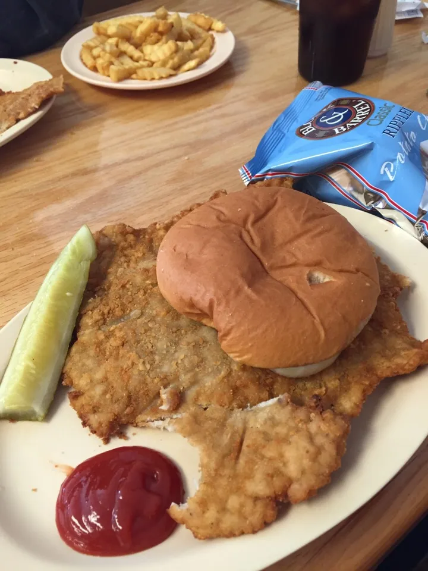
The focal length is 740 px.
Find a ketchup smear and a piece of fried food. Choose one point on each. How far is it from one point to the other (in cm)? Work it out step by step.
Ketchup smear: pixel (118, 502), depth ≈ 34.9 cm
Piece of fried food: pixel (255, 463), depth ≈ 35.1 cm
Gap in the image plane ≈ 6.7 cm
Depth gap = 35.1 − 34.9 = 0.2 cm
Total distance = √(gap in the image plane² + depth gap²) = √(6.7² + 0.2²) = 6.7 cm
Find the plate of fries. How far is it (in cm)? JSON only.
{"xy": [148, 50], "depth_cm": 68.1}
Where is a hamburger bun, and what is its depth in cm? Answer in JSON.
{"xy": [270, 276], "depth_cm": 39.0}
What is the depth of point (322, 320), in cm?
36.8
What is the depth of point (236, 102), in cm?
66.6
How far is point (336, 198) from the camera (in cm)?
49.9
